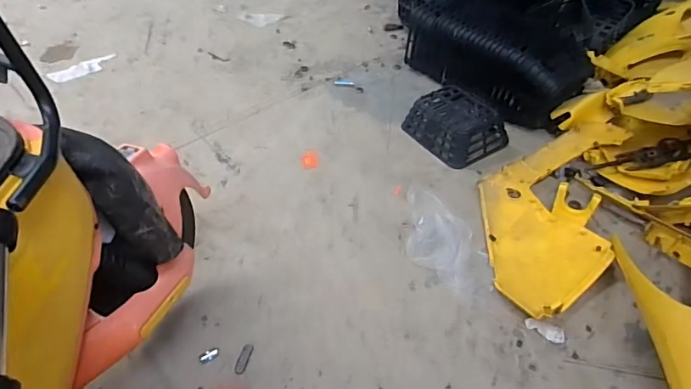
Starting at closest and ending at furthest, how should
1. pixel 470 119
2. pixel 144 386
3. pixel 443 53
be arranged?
pixel 144 386 < pixel 470 119 < pixel 443 53

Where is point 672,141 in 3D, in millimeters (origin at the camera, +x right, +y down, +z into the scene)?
(1040, -169, 1512)

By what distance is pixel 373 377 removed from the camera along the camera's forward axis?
1032 mm

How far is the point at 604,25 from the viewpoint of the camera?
2014 millimetres

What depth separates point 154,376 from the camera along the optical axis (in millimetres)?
1035

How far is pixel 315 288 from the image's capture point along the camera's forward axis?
3.913 ft

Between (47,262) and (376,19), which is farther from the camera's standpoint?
(376,19)

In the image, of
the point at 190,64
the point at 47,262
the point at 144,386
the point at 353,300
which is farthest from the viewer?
the point at 190,64

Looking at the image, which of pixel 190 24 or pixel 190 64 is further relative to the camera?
pixel 190 24

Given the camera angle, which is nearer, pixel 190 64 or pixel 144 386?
pixel 144 386

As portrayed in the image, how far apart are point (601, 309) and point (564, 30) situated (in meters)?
1.372

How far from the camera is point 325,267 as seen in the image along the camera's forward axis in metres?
1.241

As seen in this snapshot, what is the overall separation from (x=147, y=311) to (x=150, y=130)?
1.029 meters

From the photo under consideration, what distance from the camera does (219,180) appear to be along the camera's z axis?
4.981 ft

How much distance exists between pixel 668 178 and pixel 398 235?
2.681ft

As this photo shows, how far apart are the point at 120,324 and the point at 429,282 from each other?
2.380ft

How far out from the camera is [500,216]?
1.378 meters

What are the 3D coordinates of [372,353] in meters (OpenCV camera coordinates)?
(0.060, 0.359, 1.073)

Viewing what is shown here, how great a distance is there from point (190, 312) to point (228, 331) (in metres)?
0.118

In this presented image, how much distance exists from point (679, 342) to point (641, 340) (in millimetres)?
172

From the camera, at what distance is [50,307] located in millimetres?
637

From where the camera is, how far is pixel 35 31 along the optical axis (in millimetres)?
2245

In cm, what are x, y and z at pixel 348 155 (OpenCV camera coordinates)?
(1.0, -12.9, 158.9)
